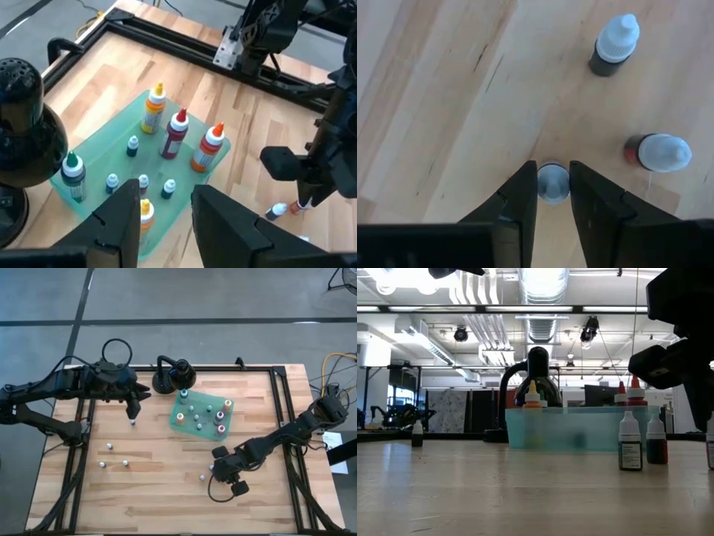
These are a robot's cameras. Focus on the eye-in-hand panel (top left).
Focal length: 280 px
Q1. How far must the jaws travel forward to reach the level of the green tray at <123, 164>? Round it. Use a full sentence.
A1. The fingertips would come level with the green tray at <123, 164> after a forward move of 0.36 m.

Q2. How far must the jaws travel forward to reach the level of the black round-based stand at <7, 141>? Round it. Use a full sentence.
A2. The fingertips would come level with the black round-based stand at <7, 141> after a forward move of 0.21 m.

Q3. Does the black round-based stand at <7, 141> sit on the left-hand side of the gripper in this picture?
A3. Yes

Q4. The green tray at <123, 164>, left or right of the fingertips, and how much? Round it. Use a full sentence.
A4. Compared with the fingertips, the green tray at <123, 164> sits off to the side by 0.05 m left.

